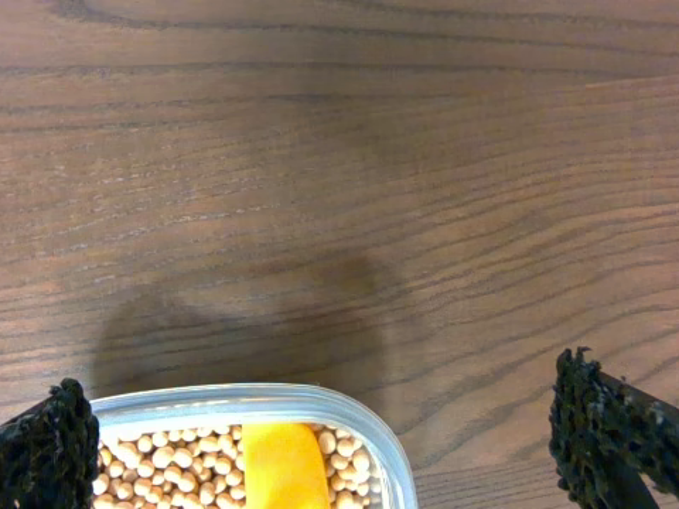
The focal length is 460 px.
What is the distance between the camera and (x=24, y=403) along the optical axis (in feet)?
0.711

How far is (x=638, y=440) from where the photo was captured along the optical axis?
75mm

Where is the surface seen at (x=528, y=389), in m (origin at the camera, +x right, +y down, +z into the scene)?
(0.100, 0.071, 0.249)

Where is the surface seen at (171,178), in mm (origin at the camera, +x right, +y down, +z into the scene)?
(-85, -38, 226)

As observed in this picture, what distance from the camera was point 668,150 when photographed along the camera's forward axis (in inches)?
10.25

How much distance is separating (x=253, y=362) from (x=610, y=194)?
0.210 m

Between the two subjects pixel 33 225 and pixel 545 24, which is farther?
pixel 545 24

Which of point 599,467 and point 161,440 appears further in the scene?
point 161,440

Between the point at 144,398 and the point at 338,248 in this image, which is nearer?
the point at 144,398

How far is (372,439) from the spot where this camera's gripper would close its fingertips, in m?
0.083

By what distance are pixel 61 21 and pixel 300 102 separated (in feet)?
0.415

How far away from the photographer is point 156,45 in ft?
0.739

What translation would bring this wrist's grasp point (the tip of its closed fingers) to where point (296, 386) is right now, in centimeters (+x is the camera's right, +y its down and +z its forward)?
(-0.9, 1.4, 7.2)

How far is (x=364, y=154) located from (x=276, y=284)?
0.265 ft

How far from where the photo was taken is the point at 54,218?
0.718 feet

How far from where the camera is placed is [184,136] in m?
0.227

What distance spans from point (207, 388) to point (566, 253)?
0.197 m

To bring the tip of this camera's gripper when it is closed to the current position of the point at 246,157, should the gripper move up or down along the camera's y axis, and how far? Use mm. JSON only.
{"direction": "up", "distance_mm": 84}

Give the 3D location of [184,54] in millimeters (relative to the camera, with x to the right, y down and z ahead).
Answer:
(-79, -102, 227)

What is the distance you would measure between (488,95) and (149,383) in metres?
0.231

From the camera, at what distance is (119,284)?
0.731 ft

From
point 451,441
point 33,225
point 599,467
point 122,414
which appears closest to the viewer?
point 599,467

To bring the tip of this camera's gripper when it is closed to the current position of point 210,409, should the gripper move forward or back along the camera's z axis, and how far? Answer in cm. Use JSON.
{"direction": "forward", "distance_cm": 6.4}

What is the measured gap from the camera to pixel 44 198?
0.218 meters

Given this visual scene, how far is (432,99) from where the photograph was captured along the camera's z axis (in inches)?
9.58

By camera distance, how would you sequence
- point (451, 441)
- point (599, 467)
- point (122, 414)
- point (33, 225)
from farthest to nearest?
point (451, 441), point (33, 225), point (122, 414), point (599, 467)

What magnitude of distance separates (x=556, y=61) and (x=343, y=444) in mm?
224
